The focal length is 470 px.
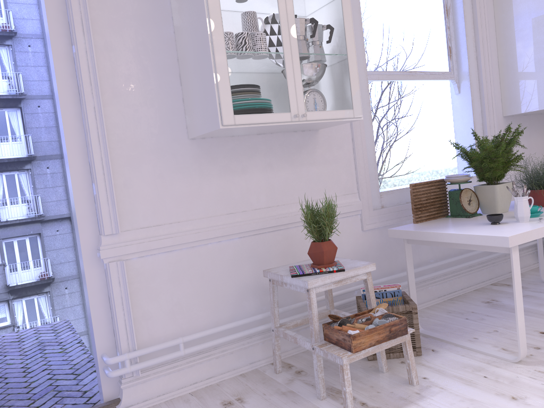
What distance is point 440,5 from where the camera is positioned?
3.55 m

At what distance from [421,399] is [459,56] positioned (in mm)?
2660

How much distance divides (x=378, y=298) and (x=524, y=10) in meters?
2.45

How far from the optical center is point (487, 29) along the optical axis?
3584 millimetres

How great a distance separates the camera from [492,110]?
3.62m

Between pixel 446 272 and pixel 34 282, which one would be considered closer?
pixel 446 272

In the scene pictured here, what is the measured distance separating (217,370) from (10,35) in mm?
4347

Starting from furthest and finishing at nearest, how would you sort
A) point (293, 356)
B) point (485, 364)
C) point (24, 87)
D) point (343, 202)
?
1. point (24, 87)
2. point (343, 202)
3. point (293, 356)
4. point (485, 364)

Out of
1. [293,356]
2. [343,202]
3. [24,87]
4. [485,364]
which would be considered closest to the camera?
[485,364]

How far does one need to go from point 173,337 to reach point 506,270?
268 cm

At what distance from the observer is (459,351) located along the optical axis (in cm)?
240

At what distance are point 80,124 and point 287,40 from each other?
1.03 m

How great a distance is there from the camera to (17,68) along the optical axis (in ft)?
16.2

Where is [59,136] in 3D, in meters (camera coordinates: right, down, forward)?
(-2.32, -0.74, 5.14)

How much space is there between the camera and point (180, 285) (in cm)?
236

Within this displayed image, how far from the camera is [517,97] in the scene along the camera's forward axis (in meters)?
3.58

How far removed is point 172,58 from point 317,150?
978 millimetres

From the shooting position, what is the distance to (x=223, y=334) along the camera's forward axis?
248 centimetres

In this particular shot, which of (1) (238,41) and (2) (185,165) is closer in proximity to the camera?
(1) (238,41)

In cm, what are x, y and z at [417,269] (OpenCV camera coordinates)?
(96, 43, 312)

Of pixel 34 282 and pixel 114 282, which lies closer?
pixel 114 282

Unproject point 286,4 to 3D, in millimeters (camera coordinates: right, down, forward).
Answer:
(66, -934, 2206)

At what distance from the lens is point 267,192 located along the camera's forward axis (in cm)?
261
